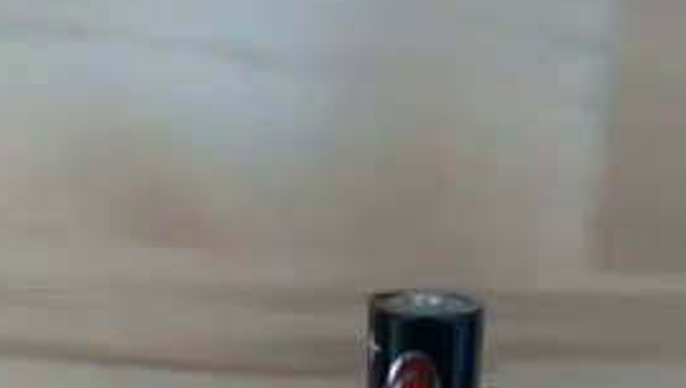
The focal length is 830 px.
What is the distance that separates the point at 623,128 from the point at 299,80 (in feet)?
0.16

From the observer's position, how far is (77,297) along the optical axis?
0.430 feet

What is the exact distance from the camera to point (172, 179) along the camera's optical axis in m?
0.13

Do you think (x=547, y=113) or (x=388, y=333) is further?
(x=547, y=113)

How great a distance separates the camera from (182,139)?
0.13 m

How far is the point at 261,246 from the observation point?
0.425ft

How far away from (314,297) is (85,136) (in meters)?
0.04

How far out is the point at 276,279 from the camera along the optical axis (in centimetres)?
13.0

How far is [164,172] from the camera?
0.13m

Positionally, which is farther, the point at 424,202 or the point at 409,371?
the point at 424,202

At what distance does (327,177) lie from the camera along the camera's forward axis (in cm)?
12.9

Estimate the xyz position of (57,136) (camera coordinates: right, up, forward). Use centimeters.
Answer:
(-4.5, 0.9, 13.0)

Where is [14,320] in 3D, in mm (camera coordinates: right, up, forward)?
(-54, -21, 132)

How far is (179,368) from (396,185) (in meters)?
0.04

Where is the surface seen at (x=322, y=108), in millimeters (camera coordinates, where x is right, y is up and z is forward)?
(-3, 12, 128)

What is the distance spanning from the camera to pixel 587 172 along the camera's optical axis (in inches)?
5.00

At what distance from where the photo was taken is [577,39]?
0.413 feet

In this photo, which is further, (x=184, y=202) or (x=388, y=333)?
(x=184, y=202)

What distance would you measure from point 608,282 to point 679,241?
0.01 meters

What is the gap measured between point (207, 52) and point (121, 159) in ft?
0.07
